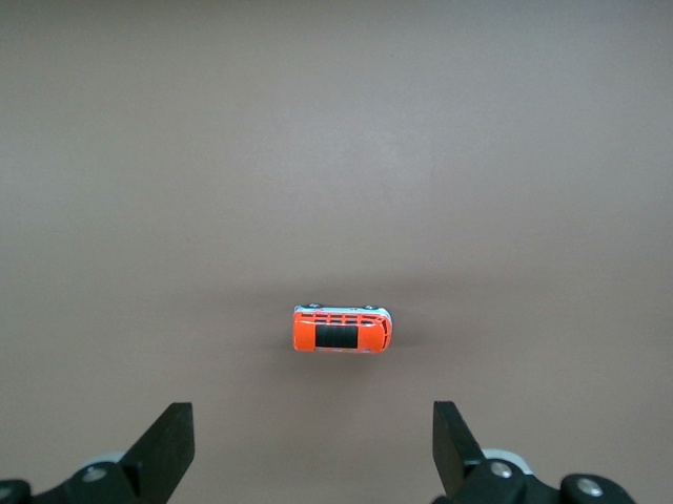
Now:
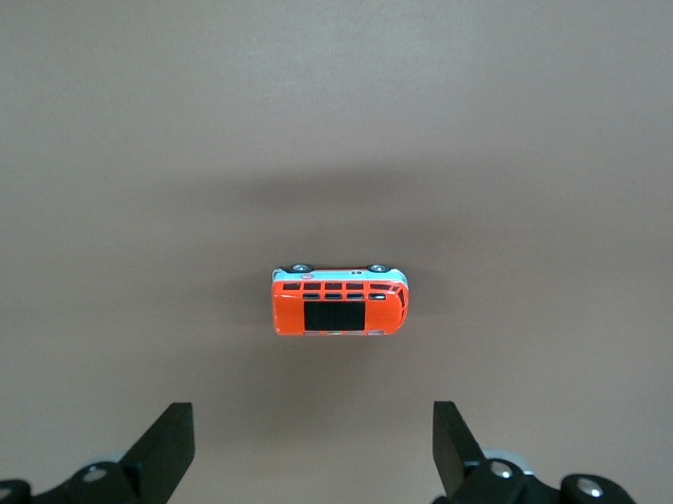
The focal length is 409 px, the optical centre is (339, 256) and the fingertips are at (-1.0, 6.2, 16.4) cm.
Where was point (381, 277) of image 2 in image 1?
[370, 312]
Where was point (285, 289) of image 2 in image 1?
[302, 316]
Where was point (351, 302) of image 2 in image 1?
[348, 326]
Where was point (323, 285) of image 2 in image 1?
[329, 315]
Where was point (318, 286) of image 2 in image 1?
[325, 315]
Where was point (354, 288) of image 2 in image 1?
[350, 317]
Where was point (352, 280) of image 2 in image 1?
[350, 313]
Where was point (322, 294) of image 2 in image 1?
[328, 320]
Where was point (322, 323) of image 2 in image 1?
[327, 342]
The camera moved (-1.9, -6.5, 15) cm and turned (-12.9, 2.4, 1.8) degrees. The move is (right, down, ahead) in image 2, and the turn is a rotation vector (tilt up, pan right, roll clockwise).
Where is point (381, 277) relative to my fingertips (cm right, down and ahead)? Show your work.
Match in image 1: (370, 312)
Lens distortion: small
Corrected for the turn = (370, 312) rotated by (12.9, -2.4, -1.8) degrees = (353, 219)
Parallax in y = 219 − 277 = -58 px
Pixels from centre = 219 − 256 = -37 px
Depth = (focal length × move down − pixels from centre × move ahead) ÷ parallax = (409 × (-6.5) − (-37) × 15) ÷ (-58) = (-2658.5 − (-555)) ÷ (-58) = -2103.5 ÷ (-58) = 36.3 cm
Right of the camera = (x − centre x) × depth ÷ focal length = (381 − 339) × 36.3 ÷ 409 = 3.7 cm
Down from the camera = (y − centre y) × depth ÷ focal length = (277 − 256) × 36.3 ÷ 409 = 1.9 cm
Offset = (right, down, depth) − fingertips = (3.7, 1.9, 36.3) − (-1.0, 6.2, 16.4) = (4.7, -4.3, 19.9) cm
Between the fingers? no
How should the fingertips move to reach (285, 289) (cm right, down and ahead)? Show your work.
Match in image 1: (302, 316)
Lens distortion: small
Corrected for the turn = (302, 316) rotated by (12.9, -2.4, -1.8) degrees = (285, 225)
Parallax in y = 225 − 289 = -64 px
Pixels from centre = 225 − 256 = -31 px
Depth = (focal length × move down − pixels from centre × move ahead) ÷ parallax = (409 × (-6.5) − (-31) × 15) ÷ (-64) = (-2658.5 − (-465)) ÷ (-64) = -2193.5 ÷ (-64) = 34.3 cm
Right of the camera = (x − centre x) × depth ÷ focal length = (285 − 339) × 34.3 ÷ 409 = -4.5 cm
Down from the camera = (y − centre y) × depth ÷ focal length = (289 − 256) × 34.3 ÷ 409 = 2.8 cm
Offset = (right, down, depth) − fingertips = (-4.5, 2.8, 34.3) − (-1.0, 6.2, 16.4) = (-3.5, -3.4, 17.9) cm
Between the fingers? no
